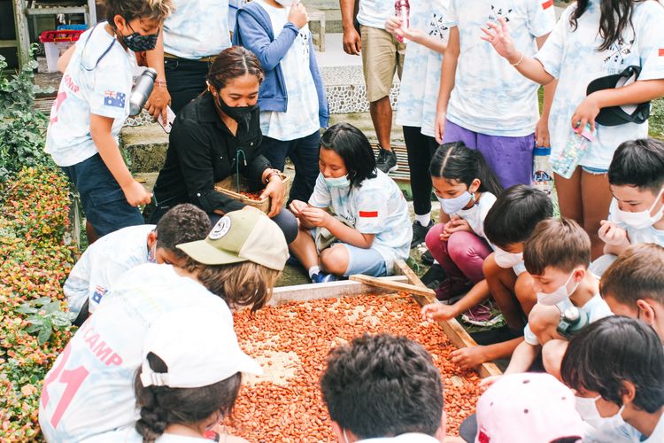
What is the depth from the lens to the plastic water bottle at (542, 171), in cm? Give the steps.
Edges: (548, 147), (546, 193)
Real span across the view ≈ 24.4 cm
Span in pixels = sqrt((548 - 546)^2 + (193 - 147)^2) = 46 px
Focal length ≈ 720 px
Distance = focal length * real span / span in pixels = 720 * 24.4 / 46 = 381.9 cm
